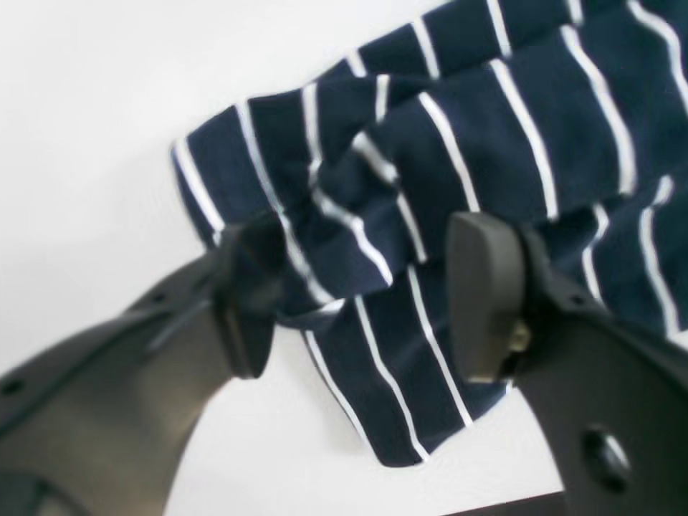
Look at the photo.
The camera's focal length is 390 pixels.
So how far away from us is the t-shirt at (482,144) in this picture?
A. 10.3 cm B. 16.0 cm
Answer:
B
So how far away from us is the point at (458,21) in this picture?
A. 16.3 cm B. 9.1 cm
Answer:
A
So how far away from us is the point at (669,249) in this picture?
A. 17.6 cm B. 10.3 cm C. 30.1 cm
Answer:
A
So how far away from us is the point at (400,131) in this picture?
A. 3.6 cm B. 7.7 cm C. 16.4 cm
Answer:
C
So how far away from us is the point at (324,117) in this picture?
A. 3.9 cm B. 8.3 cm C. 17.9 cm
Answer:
C
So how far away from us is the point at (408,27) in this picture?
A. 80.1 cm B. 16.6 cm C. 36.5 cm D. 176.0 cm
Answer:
B
